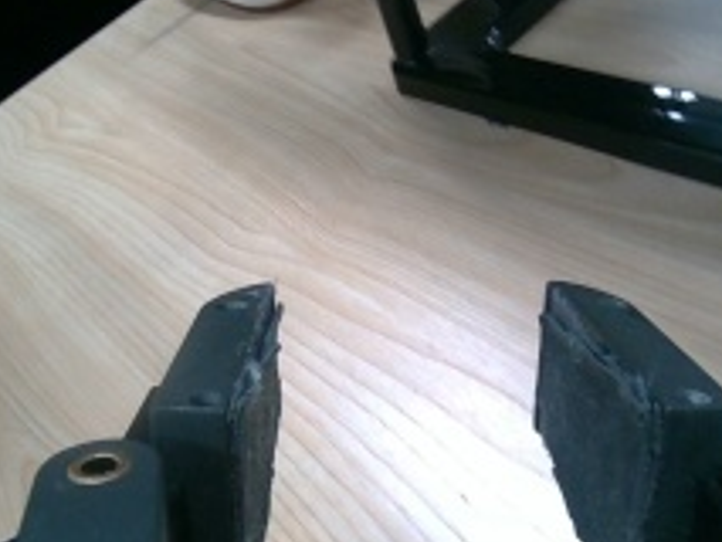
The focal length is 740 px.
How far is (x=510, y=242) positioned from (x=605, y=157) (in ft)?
0.166

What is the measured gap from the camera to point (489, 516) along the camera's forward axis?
0.198 meters

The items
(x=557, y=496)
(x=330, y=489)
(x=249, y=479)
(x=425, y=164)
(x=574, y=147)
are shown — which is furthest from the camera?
(x=425, y=164)

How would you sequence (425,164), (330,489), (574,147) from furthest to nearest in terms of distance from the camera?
(425,164) > (574,147) > (330,489)

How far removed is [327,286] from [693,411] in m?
0.215

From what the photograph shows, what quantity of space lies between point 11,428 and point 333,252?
0.146 meters

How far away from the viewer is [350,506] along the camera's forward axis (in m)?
0.214

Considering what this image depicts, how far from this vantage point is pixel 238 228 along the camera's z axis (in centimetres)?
32.5

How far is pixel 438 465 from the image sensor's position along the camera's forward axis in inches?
8.39

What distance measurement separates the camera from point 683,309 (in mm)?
220

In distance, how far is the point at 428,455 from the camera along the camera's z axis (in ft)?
0.711

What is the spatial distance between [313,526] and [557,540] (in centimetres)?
7.0

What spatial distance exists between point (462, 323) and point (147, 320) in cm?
13.5

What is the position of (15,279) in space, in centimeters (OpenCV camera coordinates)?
(-17.1, 0.4, 36.1)

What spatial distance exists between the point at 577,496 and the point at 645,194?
0.617 feet

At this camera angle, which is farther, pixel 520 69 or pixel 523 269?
pixel 520 69

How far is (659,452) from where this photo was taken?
72 millimetres

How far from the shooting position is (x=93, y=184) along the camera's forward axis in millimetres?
397

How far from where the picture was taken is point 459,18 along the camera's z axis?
35.2 cm

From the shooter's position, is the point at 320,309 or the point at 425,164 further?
the point at 425,164

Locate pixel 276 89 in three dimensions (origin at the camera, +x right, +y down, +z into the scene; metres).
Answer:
(-0.045, -0.096, 0.396)

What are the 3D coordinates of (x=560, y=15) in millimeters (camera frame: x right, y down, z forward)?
(93, -119, 349)
